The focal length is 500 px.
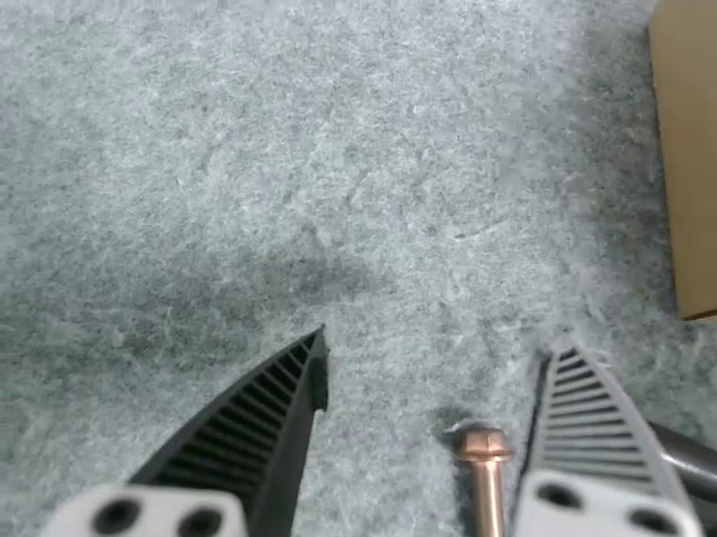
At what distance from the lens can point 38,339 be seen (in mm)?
187

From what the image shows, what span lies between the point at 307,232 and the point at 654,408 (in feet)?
0.49

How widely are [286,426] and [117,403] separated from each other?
11.2 cm

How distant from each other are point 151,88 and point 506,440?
20.5 centimetres

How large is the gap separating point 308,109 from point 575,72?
0.413 feet

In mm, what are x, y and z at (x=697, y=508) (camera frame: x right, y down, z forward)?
(121, 87, 180)

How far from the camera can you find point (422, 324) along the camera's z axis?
196mm

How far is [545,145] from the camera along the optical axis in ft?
0.73

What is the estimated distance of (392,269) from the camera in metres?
0.20

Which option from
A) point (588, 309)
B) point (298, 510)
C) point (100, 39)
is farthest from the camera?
point (100, 39)

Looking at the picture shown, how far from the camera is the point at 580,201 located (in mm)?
216

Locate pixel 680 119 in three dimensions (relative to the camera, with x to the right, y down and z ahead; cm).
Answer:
(13.4, -6.2, 21.2)

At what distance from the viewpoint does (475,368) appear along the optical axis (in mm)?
192

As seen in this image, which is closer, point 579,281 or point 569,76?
point 579,281

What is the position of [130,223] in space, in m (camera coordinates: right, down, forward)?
(-0.091, -0.018, 0.202)

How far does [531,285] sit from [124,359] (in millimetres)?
158

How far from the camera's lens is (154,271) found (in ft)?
0.65

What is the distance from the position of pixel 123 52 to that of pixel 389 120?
0.12 metres

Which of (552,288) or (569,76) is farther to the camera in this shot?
(569,76)

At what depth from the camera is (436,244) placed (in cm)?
20.7

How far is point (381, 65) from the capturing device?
232mm

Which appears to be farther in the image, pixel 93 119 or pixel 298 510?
pixel 93 119

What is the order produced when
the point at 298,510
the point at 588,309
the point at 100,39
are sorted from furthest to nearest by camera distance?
1. the point at 100,39
2. the point at 588,309
3. the point at 298,510
